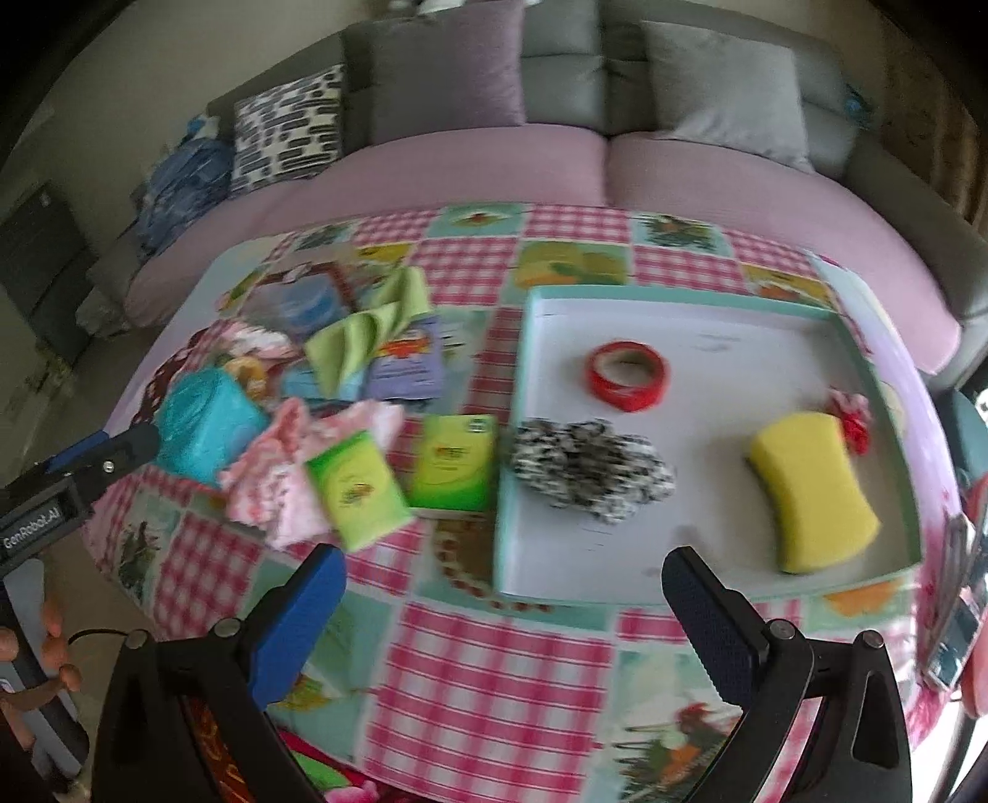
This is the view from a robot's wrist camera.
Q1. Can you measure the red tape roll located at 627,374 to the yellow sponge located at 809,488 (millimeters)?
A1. About 150 mm.

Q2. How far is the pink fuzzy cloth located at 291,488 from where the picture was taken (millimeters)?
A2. About 216 mm.

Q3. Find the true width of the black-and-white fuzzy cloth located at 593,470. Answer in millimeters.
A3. About 54 mm.

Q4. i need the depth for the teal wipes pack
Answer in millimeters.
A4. About 195 mm.

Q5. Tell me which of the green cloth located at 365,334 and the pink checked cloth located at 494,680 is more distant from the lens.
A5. The green cloth.

